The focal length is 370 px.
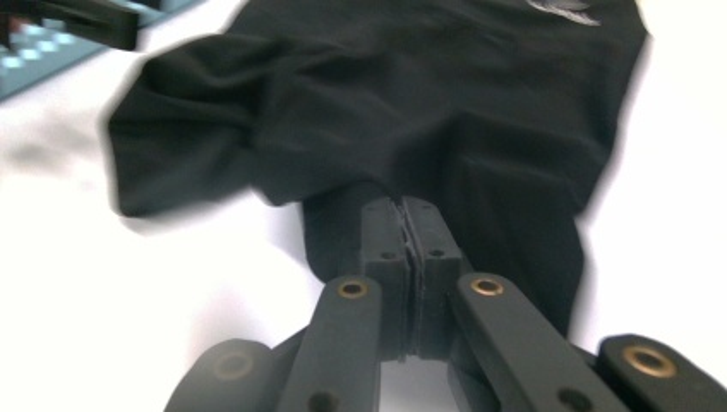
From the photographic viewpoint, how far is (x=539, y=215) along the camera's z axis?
0.168 metres

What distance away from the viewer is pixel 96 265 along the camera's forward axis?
20.7 cm

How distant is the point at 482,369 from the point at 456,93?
0.662ft

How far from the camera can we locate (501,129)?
8.23 inches

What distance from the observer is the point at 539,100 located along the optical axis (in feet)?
0.764

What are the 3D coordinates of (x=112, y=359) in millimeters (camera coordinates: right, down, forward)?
(-117, 72, 173)

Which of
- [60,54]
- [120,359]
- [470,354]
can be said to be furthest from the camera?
[60,54]

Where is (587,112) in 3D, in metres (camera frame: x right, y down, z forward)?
(0.135, -0.056, 0.223)

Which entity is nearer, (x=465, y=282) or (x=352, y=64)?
(x=465, y=282)

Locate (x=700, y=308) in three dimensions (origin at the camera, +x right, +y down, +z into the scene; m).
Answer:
(0.138, 0.042, 0.152)

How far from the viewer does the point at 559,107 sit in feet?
0.746

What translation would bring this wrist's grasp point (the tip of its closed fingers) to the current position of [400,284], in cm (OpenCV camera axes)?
(-0.1, 1.0, -3.3)

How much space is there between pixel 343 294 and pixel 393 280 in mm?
13

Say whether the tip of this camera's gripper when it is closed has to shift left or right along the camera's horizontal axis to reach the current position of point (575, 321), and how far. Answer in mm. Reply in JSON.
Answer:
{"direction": "right", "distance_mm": 79}

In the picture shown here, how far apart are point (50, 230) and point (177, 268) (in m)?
0.099

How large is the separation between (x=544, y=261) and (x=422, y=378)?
0.069 meters

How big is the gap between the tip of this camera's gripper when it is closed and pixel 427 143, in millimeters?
97

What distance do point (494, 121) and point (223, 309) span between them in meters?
0.177

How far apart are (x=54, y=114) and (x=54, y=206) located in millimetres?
115

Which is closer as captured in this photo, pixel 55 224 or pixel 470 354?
pixel 470 354

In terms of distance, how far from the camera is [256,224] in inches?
8.27

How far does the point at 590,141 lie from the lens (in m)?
0.205

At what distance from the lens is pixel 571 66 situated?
24.5 cm

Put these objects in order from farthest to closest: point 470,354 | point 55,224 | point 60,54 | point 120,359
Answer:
point 60,54
point 55,224
point 120,359
point 470,354

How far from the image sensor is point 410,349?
0.085 metres

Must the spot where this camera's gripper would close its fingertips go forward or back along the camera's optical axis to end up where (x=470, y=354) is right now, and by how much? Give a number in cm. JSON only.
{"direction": "back", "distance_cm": 4.3}

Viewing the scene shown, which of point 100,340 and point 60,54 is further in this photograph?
point 60,54
